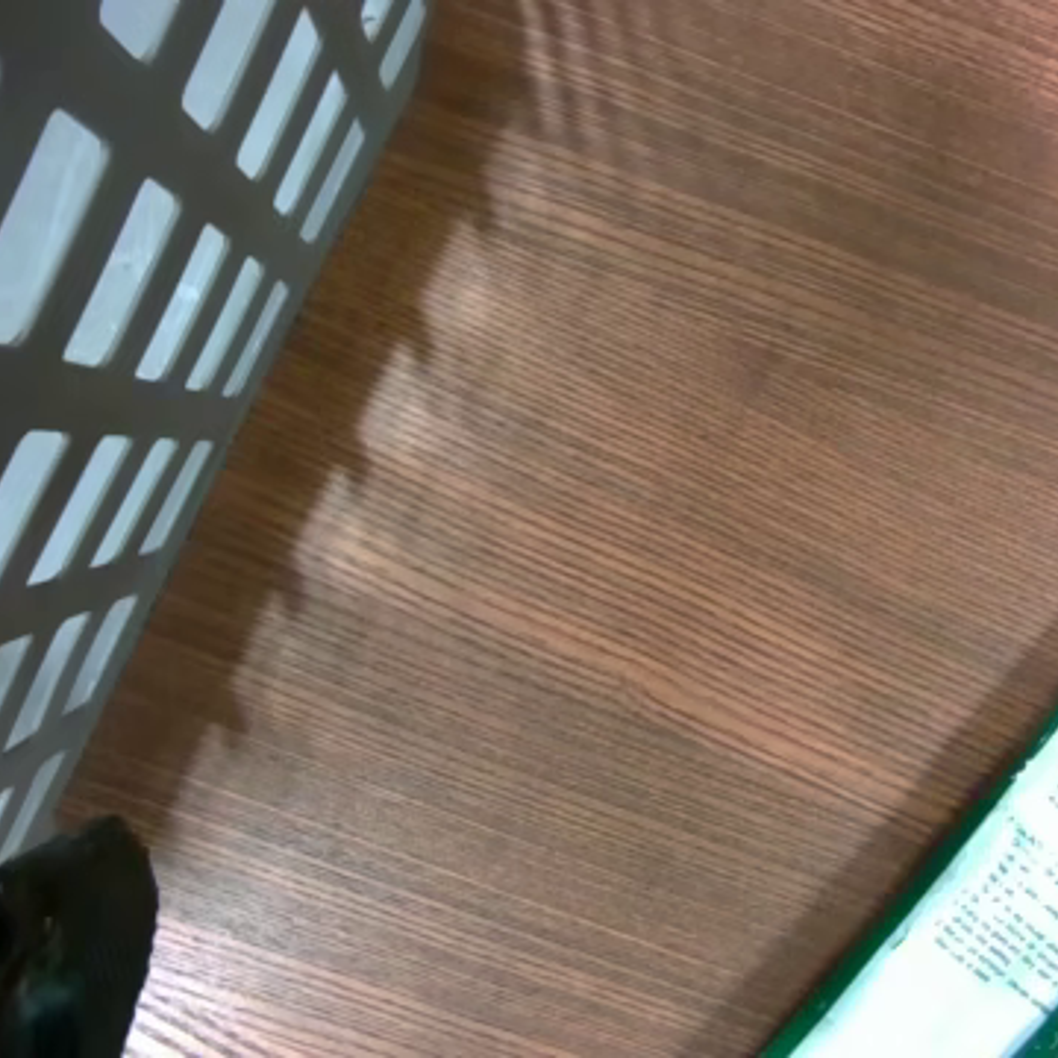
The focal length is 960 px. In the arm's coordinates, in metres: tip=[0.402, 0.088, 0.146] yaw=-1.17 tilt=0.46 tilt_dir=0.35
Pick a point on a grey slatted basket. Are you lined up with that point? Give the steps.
Grey slatted basket: pixel (39, 186)
Where the gripper would land: (631, 662)
Offset right in the picture ~ -0.067 m
Offset up in the picture ~ 0.071 m
Picture right, in the arm's axes = (cos(yaw), sin(yaw)) = (cos(-1.17), sin(-1.17)) = (0.390, -0.921)
Picture up, in the arm's axes = (-sin(yaw), cos(yaw)) = (0.921, 0.390)
Move = offset right * picture right + offset up * picture up = -0.067 * (0.390, -0.921) + 0.071 * (0.921, 0.390) = (0.039, 0.089) m
New position = tip + move = (0.402, 0.088) + (0.039, 0.089) = (0.441, 0.177) m
Distance to move = sqrt(0.039**2 + 0.089**2) = 0.097 m
Lined up (within 0.02 m)? 0.097 >= 0.02, so no
